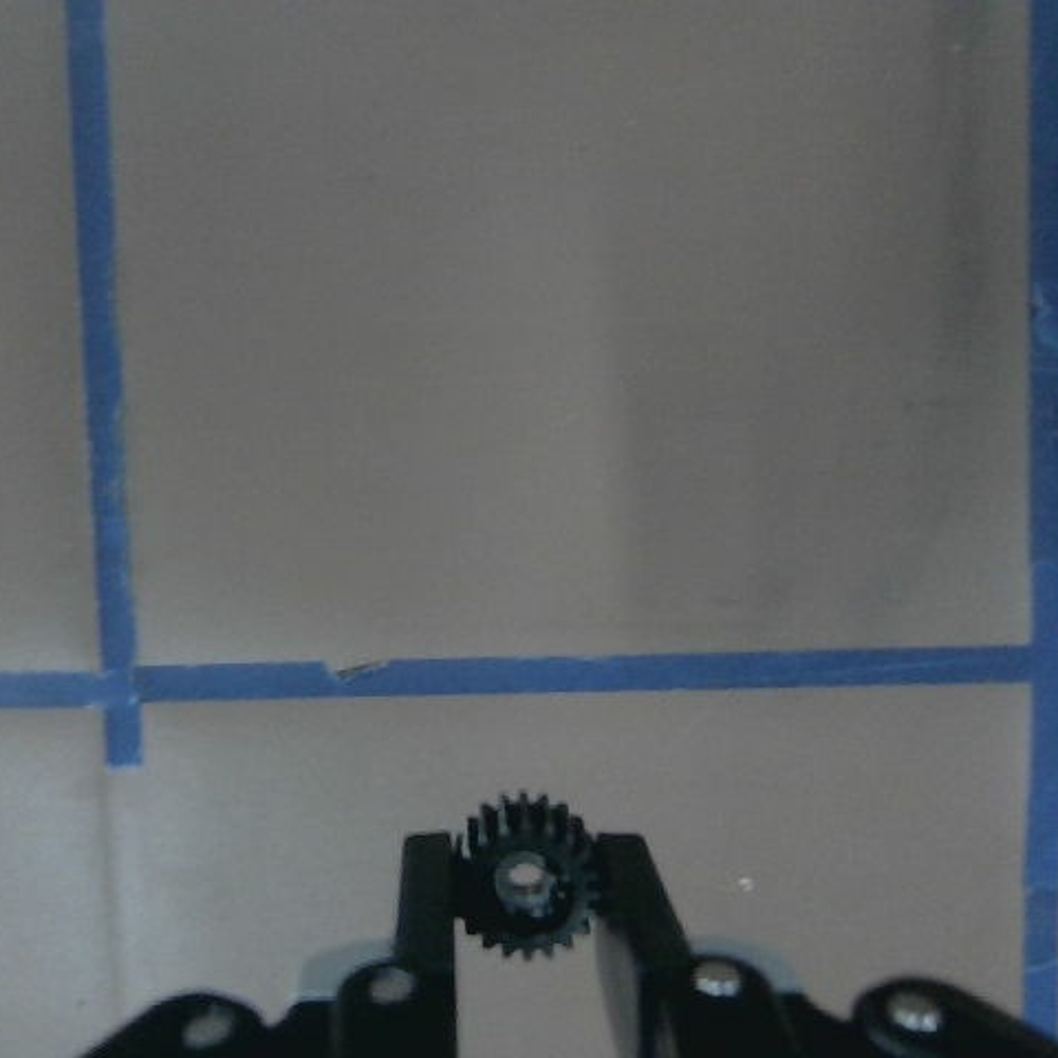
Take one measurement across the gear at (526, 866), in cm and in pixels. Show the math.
True size: about 2.1 cm
Edge pixels: (518, 797), (536, 950)
Size in the image = sqrt((536 - 518)^2 + (950 - 797)^2) = 154 px
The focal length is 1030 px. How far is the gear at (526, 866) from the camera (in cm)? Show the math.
Depth = focal length * true size / size in the image = 1030 * 2.1 / 154 = 14.0 cm
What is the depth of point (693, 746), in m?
0.274
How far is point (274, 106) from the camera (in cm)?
26.0
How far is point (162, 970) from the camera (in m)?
0.280
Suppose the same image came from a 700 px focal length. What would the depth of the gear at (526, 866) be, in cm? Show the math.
Depth = focal length * true size / size in the image = 700 * 2.1 / 154 = 9.5 cm
